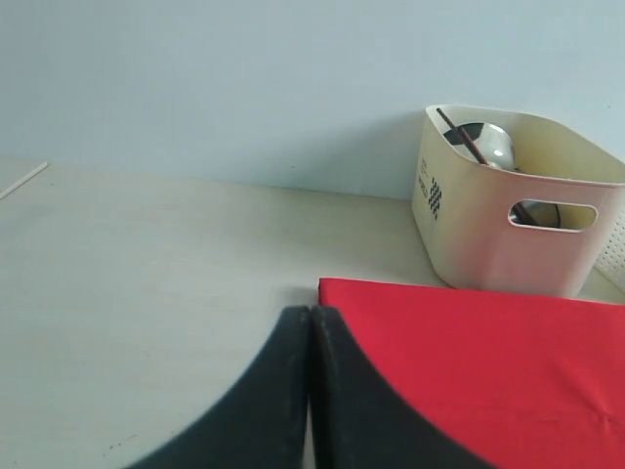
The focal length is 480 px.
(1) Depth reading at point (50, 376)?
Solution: 35.8cm
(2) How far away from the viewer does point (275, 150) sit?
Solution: 67.1cm
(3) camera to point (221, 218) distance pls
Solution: 59.6cm
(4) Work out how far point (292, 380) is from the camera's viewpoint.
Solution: 8.2cm
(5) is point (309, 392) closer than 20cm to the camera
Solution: yes
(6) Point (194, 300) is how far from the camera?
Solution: 45.1cm
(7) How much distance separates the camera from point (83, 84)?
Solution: 63.1cm
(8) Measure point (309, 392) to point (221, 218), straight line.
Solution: 50.8cm
